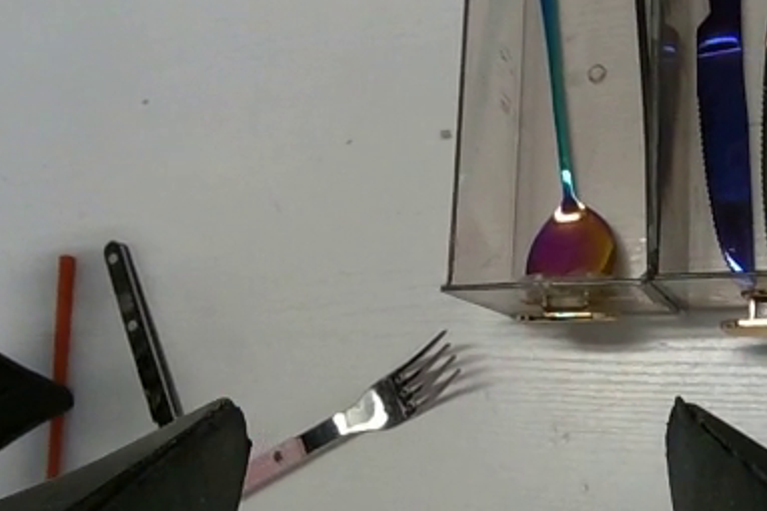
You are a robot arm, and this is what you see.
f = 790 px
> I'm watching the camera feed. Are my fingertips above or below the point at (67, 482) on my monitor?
In the photo, the fingertips are above the point at (67, 482).
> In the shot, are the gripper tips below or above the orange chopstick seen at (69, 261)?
The gripper tips appear below the orange chopstick seen at (69, 261) in the shot.
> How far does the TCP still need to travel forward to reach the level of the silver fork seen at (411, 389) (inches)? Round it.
Estimated 5 inches.
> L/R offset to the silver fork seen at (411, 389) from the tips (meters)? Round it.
0.03 meters to the left, more or less.
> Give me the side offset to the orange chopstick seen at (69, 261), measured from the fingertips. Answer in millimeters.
My estimate is 251 millimeters to the left.
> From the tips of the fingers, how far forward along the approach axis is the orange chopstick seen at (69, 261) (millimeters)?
I'd say 249 millimeters.
